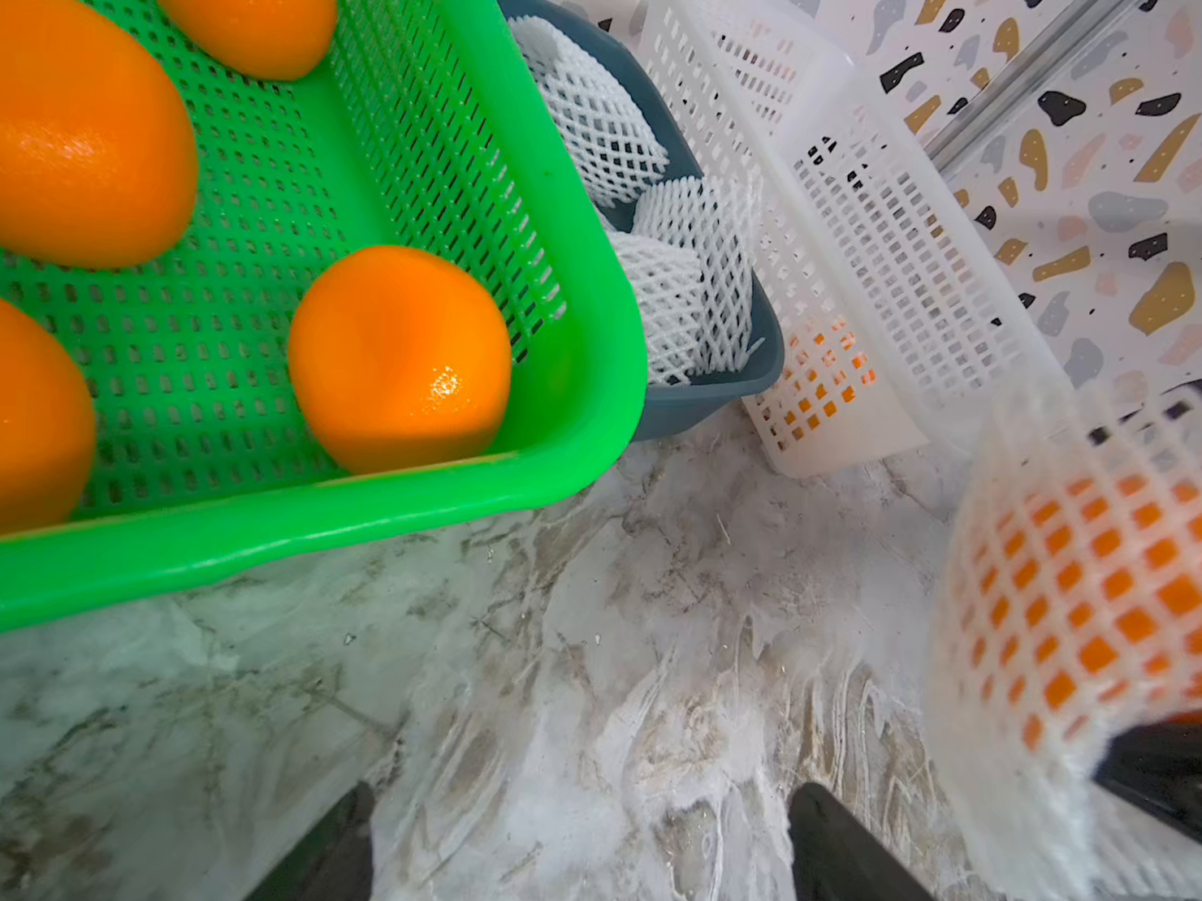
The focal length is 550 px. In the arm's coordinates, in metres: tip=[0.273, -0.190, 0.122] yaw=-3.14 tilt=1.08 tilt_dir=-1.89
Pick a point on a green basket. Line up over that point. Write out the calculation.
Green basket: pixel (315, 541)
Where the gripper would land: (412, 828)
Offset right in the picture ~ -0.051 m
Offset up in the picture ~ 0.043 m
Picture right, in the arm's axes = (cos(yaw), sin(yaw)) = (cos(-3.14), sin(-3.14)) = (-1.000, -0.002)
Picture up, in the arm's axes = (-sin(yaw), cos(yaw)) = (0.002, -1.000)
Move = offset right * picture right + offset up * picture up = -0.051 * (-1.000, -0.002) + 0.043 * (0.002, -1.000) = (0.051, -0.043) m
New position = tip + move = (0.273, -0.190) + (0.051, -0.043) = (0.324, -0.233) m
Length of the move = sqrt(0.051**2 + (-0.043)**2) = 0.067 m
Lined up before the move (within 0.02 m)? 0.067 >= 0.02, so no
